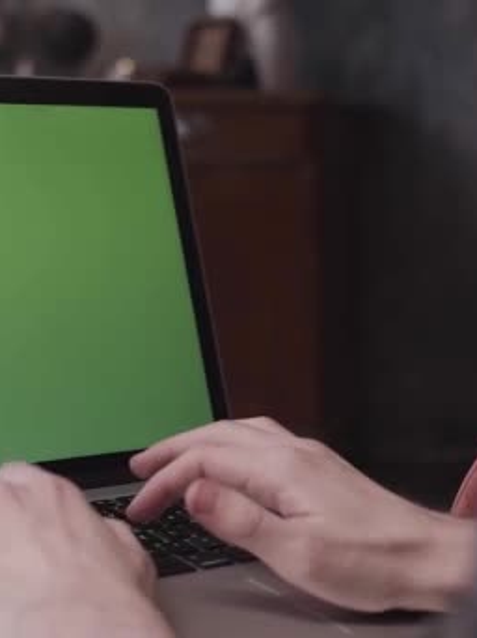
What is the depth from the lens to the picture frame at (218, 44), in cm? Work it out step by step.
Edges: (180, 52), (248, 52)
Real span across the view: about 14.5 cm
Span in the image = 248 - 180 = 68 px
Focal length: about 1300 px
Distance from the camera = focal length * real span / span in the image = 1300 * 14.5 / 68 = 277.2 cm
